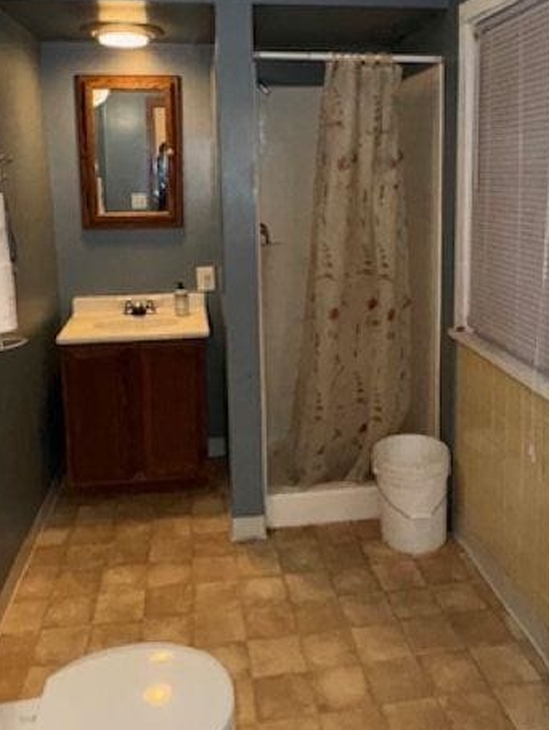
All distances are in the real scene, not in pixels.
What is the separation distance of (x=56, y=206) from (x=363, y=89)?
1549 mm

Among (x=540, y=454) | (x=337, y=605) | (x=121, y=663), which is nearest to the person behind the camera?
(x=121, y=663)

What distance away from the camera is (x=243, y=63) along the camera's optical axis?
2.27 m

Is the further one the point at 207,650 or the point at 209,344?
the point at 209,344

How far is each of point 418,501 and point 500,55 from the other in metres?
1.63

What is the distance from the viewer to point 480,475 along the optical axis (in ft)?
7.92

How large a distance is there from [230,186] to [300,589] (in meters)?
1.47

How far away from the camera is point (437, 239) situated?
8.42ft

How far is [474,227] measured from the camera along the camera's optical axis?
2.32 meters

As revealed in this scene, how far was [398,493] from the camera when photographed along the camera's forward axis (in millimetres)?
2590

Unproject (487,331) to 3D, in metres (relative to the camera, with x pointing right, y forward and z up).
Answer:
(0.75, 2.30, 0.13)

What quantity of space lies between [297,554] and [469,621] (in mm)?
680

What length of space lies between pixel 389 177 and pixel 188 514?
167cm

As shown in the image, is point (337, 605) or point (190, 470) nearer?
point (337, 605)

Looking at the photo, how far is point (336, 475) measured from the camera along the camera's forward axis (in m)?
2.93

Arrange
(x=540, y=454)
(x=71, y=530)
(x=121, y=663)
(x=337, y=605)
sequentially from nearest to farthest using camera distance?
(x=121, y=663) < (x=540, y=454) < (x=337, y=605) < (x=71, y=530)

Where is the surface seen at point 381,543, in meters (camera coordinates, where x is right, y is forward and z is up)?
(0.42, 2.71, -0.68)

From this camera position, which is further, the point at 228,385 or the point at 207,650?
the point at 228,385

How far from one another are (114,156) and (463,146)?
5.32 feet

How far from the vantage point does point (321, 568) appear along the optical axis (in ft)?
8.39

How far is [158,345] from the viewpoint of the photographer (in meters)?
2.81

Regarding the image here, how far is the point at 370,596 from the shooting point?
240 cm

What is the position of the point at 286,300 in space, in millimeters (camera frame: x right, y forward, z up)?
(64, 3306, 338)
